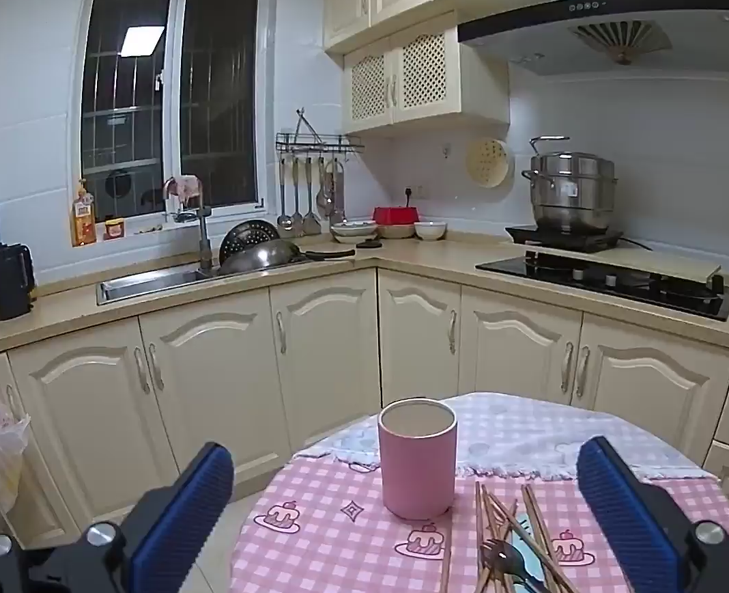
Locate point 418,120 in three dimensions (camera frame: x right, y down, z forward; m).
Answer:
(0.214, -0.739, 1.646)

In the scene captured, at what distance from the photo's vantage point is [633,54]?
3.114ft

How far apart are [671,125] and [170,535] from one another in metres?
1.59

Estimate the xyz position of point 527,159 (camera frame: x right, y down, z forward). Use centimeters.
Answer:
(65.2, -57.1, 156.7)

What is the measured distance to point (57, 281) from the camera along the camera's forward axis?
1334 millimetres

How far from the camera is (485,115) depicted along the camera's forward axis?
1494mm

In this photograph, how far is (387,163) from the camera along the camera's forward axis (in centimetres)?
219.6

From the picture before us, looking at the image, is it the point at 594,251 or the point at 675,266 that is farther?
the point at 594,251

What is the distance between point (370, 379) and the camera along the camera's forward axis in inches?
65.07

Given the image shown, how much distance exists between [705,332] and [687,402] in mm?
174

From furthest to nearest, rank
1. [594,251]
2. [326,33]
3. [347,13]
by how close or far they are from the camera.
[326,33], [347,13], [594,251]

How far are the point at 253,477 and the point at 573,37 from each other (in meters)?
1.83

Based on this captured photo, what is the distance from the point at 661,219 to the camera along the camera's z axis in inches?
46.03

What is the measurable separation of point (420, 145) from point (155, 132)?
50.22 inches

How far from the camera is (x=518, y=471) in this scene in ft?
1.48

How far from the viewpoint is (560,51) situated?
1.15 metres

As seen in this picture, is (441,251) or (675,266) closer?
(675,266)

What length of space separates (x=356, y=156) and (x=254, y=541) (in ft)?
6.46

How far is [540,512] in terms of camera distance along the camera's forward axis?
378mm

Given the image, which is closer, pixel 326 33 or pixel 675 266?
pixel 675 266

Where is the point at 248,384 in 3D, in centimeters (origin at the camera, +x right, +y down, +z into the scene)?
(-38.3, 28.0, 131.7)

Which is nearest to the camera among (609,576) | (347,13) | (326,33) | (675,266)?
(609,576)

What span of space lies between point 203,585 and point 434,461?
3.519ft
